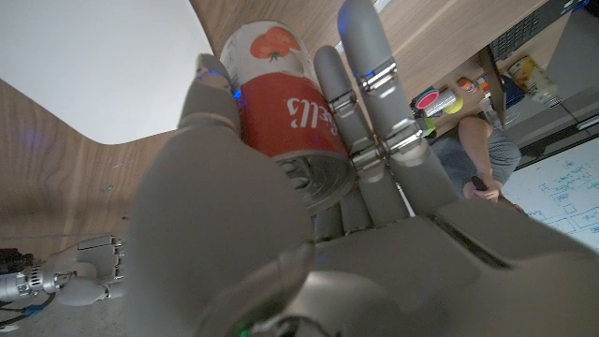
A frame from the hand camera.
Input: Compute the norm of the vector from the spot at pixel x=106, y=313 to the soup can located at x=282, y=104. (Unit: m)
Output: 1.002 m
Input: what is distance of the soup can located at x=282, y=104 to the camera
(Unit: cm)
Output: 9.3 cm
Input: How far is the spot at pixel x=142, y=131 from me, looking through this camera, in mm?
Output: 322 mm
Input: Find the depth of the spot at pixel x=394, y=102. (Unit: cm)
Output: 8.9 cm
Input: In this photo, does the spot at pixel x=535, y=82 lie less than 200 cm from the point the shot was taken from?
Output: yes
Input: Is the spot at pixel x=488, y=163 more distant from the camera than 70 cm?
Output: yes
